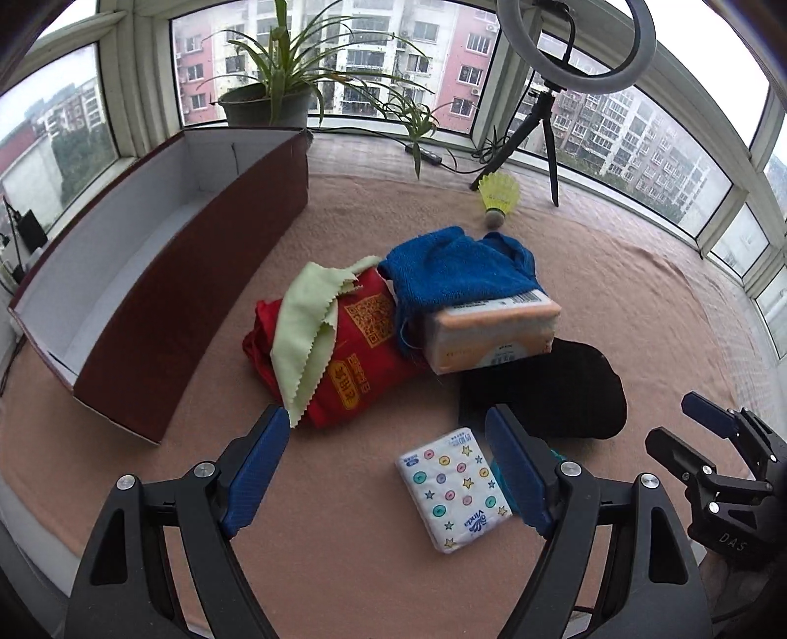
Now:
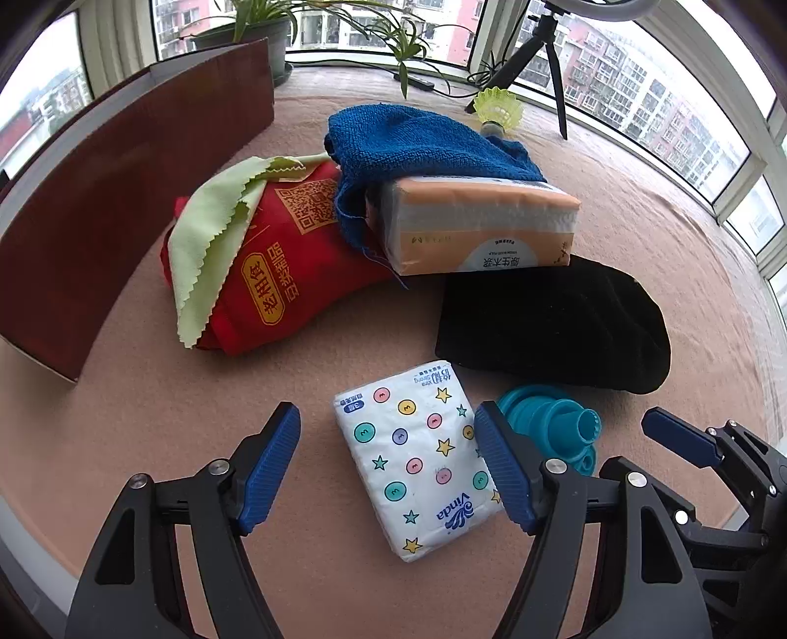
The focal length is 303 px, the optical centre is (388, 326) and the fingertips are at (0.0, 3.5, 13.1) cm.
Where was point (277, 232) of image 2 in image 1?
[353, 346]
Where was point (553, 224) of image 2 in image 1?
[539, 329]
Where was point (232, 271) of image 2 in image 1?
[324, 375]
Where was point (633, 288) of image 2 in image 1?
[600, 361]
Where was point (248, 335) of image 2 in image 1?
[332, 416]
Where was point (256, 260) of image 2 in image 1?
[339, 366]
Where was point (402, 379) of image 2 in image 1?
[441, 443]
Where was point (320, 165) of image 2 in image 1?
[365, 272]
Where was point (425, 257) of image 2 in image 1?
[455, 363]
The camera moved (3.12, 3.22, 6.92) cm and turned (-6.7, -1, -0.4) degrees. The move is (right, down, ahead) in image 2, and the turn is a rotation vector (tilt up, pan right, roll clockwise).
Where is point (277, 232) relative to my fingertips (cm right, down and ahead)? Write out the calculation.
In image 1: (353, 346)
Lens distortion: too large to triangulate
Estimated depth ≈ 12.6 cm
Right of the camera ≈ -5.0 cm
Down from the camera ≈ -4.3 cm
From the fingertips = (right, down, depth) − fingertips = (-5.0, -4.3, 12.6) − (0.0, 3.5, 13.1) = (-5.0, -7.8, -0.5) cm
Between the fingers? no
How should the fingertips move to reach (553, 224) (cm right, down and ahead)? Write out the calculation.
In image 1: (539, 329)
Lens distortion: too large to triangulate
Estimated depth ≈ 13.6 cm
Right of the camera ≈ 8.7 cm
Down from the camera ≈ -5.4 cm
From the fingertips = (right, down, depth) − fingertips = (8.7, -5.4, 13.6) − (0.0, 3.5, 13.1) = (8.7, -8.9, 0.5) cm
Between the fingers? no
